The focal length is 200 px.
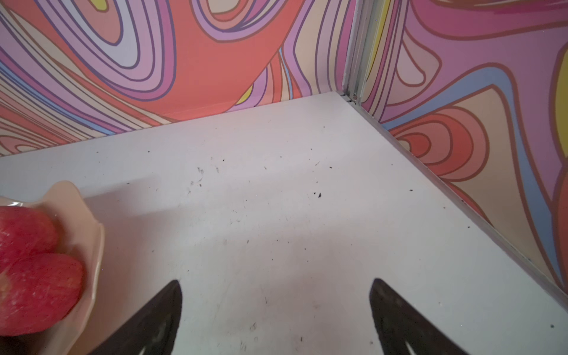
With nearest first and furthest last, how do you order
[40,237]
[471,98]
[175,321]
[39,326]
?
[175,321] < [39,326] < [40,237] < [471,98]

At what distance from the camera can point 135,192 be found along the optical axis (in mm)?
287

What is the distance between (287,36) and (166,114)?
294 mm

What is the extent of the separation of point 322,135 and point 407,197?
0.512 ft

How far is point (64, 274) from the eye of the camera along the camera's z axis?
0.166 m

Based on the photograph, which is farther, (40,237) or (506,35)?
(506,35)

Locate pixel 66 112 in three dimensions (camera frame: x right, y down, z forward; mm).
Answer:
(-403, -117, 387)

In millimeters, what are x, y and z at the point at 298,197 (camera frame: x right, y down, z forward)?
(32, 26, 259)

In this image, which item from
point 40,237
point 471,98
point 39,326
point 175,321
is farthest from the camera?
point 471,98

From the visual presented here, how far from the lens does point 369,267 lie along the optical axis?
0.196 meters

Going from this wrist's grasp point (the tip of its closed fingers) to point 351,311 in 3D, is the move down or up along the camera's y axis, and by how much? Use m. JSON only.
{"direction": "down", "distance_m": 0.060}

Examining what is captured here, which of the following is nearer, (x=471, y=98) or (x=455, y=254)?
(x=455, y=254)

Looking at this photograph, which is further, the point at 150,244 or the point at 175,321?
the point at 150,244

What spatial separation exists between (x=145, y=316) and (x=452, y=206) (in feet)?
0.992

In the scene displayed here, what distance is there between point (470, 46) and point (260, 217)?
0.324 m

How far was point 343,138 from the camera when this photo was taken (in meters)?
0.333

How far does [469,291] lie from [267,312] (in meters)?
0.181

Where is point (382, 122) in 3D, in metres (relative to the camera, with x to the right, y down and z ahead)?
(0.232, -0.108, 0.421)

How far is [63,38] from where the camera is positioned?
32.4 cm

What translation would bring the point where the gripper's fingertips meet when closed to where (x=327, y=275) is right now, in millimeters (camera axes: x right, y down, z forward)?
(53, 40, 99)

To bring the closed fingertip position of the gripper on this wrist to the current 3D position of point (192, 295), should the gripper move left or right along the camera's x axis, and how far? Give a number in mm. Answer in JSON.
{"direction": "left", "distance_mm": 77}

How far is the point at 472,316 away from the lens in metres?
0.165

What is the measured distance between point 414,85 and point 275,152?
255 mm

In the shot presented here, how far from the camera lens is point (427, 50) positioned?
0.297 meters

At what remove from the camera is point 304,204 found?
251mm

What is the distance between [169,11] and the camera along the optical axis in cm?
33.2

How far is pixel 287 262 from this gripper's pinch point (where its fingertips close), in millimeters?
117
